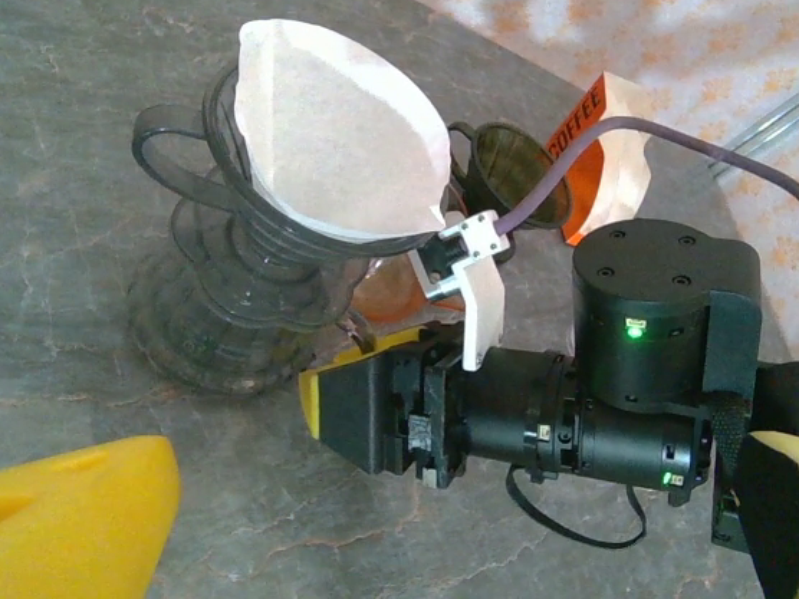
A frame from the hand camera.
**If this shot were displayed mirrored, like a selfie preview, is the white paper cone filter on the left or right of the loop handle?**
left

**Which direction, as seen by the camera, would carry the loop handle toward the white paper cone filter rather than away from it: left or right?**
right

